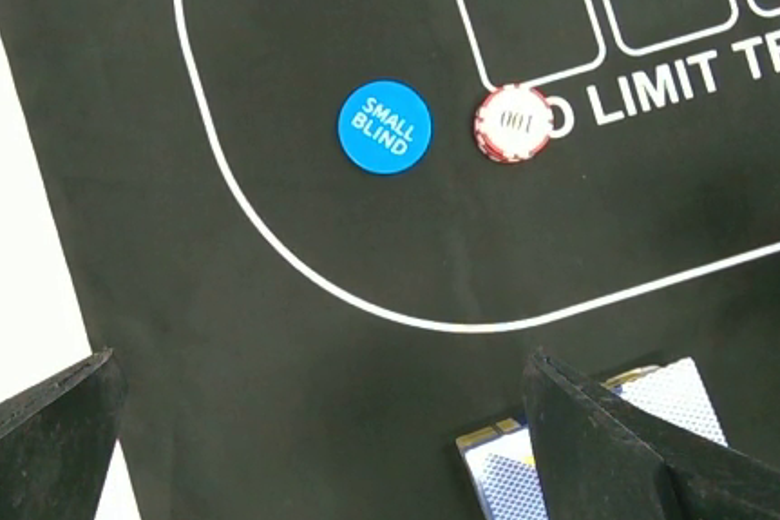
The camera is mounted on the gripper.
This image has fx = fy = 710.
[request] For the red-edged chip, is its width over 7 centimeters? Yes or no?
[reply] no
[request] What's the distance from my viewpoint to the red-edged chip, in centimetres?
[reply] 38.1 centimeters
